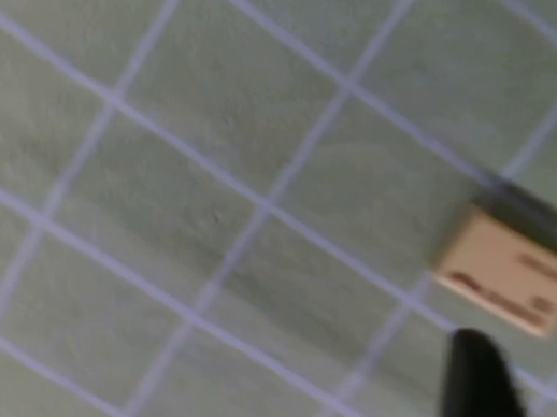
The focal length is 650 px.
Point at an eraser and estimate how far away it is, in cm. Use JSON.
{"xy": [511, 272], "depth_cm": 18.4}
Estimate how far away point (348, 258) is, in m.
0.190
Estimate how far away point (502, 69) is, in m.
0.174
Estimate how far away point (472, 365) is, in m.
0.101
